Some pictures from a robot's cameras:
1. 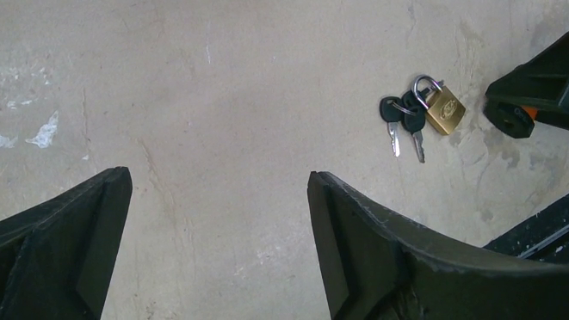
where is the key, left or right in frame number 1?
right

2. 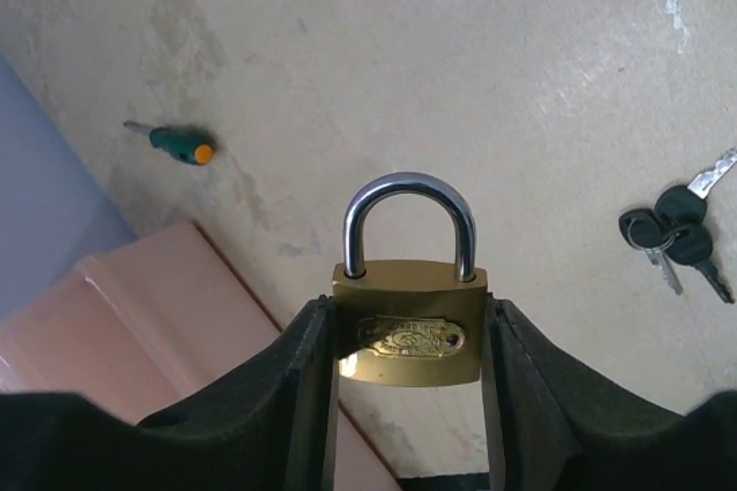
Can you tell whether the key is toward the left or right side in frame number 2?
right

